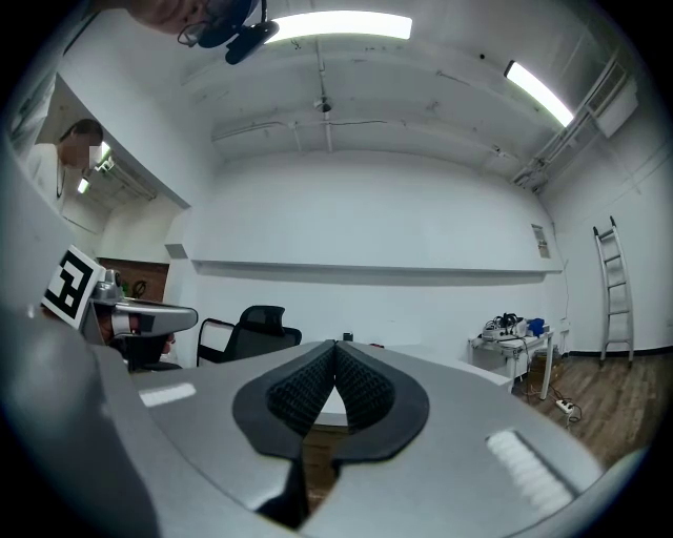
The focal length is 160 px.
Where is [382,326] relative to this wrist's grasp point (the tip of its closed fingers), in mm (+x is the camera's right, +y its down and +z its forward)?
(251, 272, 715)

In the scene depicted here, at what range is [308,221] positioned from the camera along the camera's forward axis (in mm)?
854

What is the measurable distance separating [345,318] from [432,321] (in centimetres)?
51.0

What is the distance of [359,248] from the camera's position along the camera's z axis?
0.815m

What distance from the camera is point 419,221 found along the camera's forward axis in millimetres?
840

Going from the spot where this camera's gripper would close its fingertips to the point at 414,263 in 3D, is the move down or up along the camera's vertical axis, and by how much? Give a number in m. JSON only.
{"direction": "up", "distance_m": 0.072}

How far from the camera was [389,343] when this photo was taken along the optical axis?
0.802 metres

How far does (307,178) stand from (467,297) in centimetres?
125.5

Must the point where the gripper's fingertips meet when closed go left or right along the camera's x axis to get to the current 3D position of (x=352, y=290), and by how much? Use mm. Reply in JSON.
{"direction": "right", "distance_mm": 89}

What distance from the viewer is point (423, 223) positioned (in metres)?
0.837

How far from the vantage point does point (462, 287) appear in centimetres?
84.2

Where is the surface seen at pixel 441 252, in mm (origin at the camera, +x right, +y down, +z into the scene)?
(579, -80, 797)

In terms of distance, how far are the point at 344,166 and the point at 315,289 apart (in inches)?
30.97

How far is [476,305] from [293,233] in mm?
1215

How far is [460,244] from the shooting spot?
80.3cm

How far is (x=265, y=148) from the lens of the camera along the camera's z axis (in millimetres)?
910

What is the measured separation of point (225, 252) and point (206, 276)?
25.7cm

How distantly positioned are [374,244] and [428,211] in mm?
410

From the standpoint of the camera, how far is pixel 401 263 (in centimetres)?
79.2

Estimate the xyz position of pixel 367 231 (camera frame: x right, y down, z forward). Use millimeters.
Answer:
(161, -190, 834)

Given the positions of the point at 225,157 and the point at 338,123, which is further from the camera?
the point at 225,157

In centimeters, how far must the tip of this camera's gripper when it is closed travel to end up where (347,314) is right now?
76.2

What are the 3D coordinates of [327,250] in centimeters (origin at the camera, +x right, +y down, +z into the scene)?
(-5.2, -8.5, 81.7)

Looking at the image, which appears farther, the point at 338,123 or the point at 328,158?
the point at 328,158
